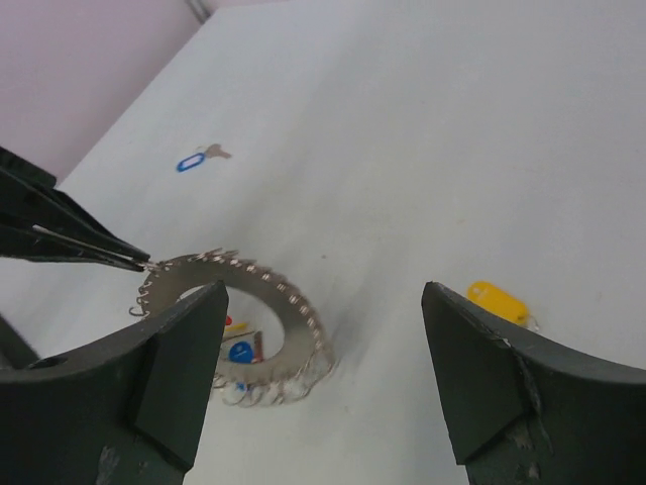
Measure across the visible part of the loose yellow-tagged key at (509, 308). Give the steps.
Physical size: about 5.5 cm
Edge pixels: (470, 286), (537, 324)
Size in the image = sqrt((537 - 470)^2 + (324 - 286)^2) = 77 px
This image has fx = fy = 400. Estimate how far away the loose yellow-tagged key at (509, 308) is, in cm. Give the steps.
Depth = focal length * physical size / size in the image = 400 * 5.5 / 77 = 28.6 cm
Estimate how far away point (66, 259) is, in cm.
24.2
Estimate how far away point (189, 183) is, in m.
0.543
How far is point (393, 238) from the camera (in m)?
0.370
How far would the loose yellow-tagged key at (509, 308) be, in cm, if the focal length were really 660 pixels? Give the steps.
Depth = focal length * physical size / size in the image = 660 * 5.5 / 77 = 47.1 cm
